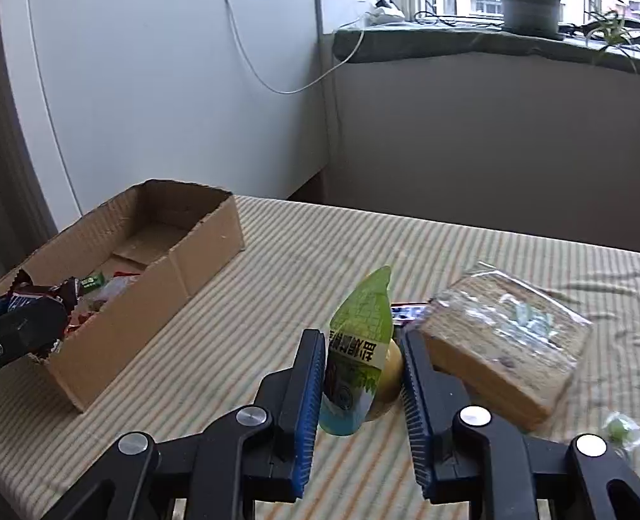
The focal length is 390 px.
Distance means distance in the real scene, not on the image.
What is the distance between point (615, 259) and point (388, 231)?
249 millimetres

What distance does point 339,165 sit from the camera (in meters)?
0.918

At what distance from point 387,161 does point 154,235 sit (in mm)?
565

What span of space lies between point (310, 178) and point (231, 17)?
1.464ft

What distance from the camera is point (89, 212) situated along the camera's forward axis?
39.4 centimetres

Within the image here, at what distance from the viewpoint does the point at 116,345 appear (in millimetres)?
275

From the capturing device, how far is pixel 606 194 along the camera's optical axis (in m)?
0.624

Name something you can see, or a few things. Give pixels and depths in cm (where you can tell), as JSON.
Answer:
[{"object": "green jelly pouch", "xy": [359, 349]}, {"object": "bagged bread loaf", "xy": [507, 344], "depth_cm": 21.7}, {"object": "small green candy", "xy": [618, 428], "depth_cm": 18.3}]

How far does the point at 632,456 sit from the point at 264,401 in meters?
0.240

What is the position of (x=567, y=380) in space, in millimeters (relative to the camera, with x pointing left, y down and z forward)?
(-147, 75, 192)

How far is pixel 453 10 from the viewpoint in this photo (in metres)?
1.201

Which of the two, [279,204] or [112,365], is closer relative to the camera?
[112,365]

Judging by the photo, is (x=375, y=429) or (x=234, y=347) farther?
(x=234, y=347)

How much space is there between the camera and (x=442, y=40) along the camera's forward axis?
2.096 ft

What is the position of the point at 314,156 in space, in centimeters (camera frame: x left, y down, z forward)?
(1.5, -23.2, 85.8)

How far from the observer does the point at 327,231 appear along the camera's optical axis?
422 mm

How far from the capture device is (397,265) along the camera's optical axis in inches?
14.15
